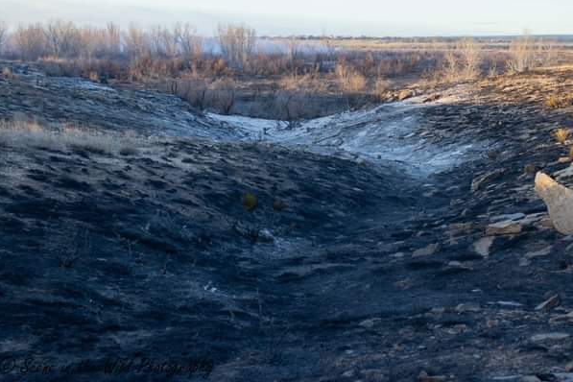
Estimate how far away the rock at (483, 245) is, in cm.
770.5
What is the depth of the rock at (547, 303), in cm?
537.1
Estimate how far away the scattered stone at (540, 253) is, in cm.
698.0
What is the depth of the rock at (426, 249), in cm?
789.5
